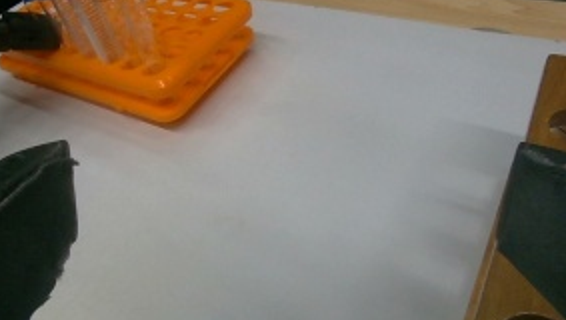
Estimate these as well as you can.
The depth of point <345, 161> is 28.3 centimeters.
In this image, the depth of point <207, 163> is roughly 29.6 centimeters.
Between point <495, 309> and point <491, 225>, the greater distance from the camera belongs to point <491, 225>.
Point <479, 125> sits 29.0 centimeters from the camera.
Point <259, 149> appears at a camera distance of 29.9 centimeters.
